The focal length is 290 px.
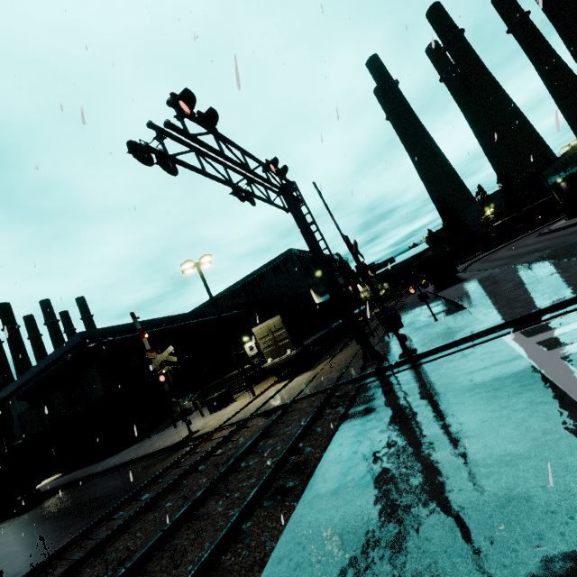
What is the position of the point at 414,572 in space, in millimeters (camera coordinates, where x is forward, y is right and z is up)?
(3111, 1356, -3068)

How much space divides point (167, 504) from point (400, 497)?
7.07m

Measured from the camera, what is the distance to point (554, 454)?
3.75 m

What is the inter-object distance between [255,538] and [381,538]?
7.47 ft

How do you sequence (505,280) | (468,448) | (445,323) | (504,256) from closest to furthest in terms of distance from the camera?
(468,448)
(445,323)
(505,280)
(504,256)

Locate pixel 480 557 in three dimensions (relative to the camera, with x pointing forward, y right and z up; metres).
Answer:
(2.95, 1.97, -2.75)

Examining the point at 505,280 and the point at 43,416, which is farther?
the point at 43,416

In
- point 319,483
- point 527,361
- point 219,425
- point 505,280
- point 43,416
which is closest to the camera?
point 319,483

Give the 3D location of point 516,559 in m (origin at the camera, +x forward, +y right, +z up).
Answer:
(2.78, 2.19, -2.61)

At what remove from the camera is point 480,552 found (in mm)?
3000

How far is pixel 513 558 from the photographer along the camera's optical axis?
110 inches

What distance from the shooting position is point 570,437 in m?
3.89

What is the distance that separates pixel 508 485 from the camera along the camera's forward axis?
3.62 metres

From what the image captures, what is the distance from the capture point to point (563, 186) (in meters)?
39.0

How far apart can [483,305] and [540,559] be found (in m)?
12.5

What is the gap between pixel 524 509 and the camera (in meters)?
3.22

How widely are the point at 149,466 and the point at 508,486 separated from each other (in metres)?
16.0

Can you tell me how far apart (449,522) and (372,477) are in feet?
5.61

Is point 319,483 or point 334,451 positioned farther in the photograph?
point 334,451

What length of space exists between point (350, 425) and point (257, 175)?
26.6ft

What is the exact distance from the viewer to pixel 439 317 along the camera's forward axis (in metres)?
17.4

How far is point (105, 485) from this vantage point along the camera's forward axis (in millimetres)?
14953

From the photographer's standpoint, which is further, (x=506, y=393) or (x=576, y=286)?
(x=576, y=286)
